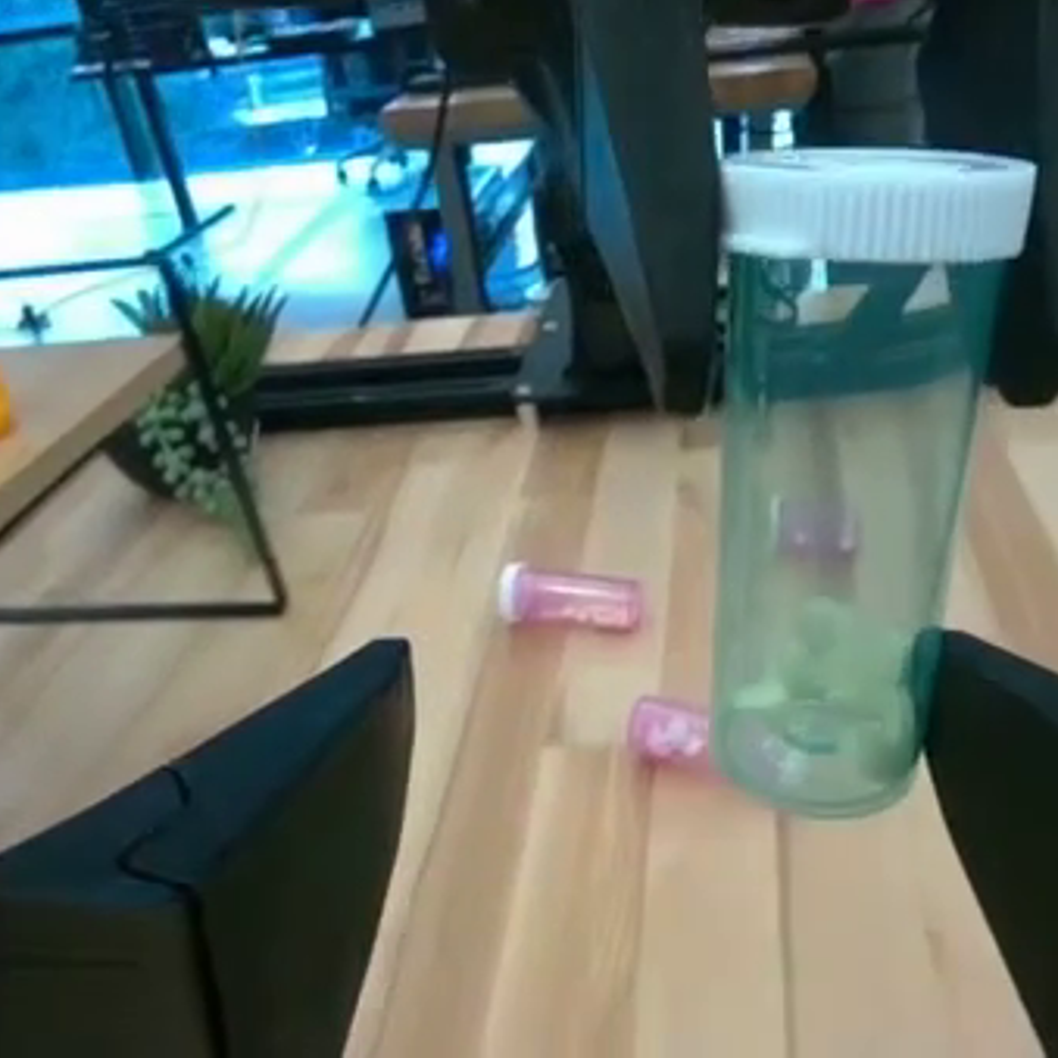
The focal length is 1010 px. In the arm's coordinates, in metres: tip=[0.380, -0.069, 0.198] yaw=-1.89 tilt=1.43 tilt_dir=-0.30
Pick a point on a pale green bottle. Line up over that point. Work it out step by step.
Pale green bottle: pixel (847, 482)
Spot straight below the gripper: (662, 682)
Error right in the image: about 0.017 m
Error up in the image: about -0.008 m (measured parallel to the ground, though from here the point appears above the landing spot)
Image right, in the arm's axes = (cos(yaw), sin(yaw)) = (cos(-1.89), sin(-1.89)) = (-0.314, -0.949)
Image up, in the arm's axes = (-sin(yaw), cos(yaw)) = (0.949, -0.314)
Move = error right * image right + error up * image up = 0.017 * (-0.314, -0.949) + (-0.008) * (0.949, -0.314) = (-0.013, -0.014) m
Goal = tip + move = (0.380, -0.069) + (-0.013, -0.014) = (0.367, -0.083) m
Length of the move = sqrt((-0.013)^2 + (-0.014)^2) = 0.019 m
Lined up before moving (within 0.02 m)? 0.019 < 0.02, so yes
